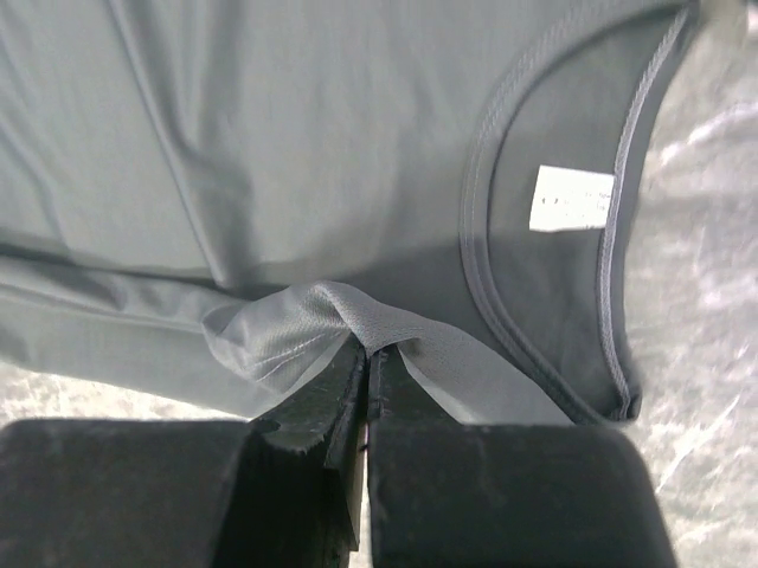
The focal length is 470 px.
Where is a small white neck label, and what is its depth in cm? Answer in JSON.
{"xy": [572, 198], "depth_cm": 19.8}
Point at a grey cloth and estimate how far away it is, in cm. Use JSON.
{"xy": [209, 156], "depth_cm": 23.7}
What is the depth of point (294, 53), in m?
0.21
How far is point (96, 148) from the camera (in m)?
0.25
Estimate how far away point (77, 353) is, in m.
0.31
